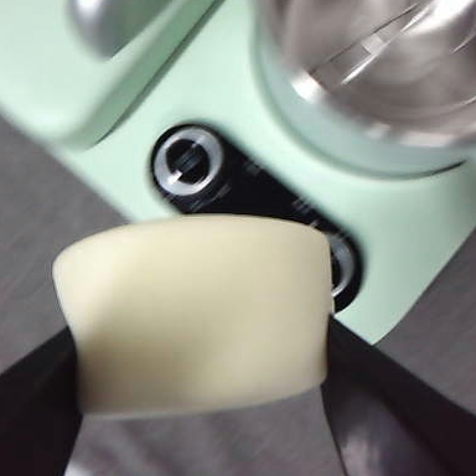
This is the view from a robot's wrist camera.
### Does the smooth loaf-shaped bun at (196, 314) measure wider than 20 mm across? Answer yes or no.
Yes.

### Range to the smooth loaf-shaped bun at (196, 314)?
It's 3.7 in away.

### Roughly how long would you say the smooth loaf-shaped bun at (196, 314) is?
It comes to about 2.0 in.

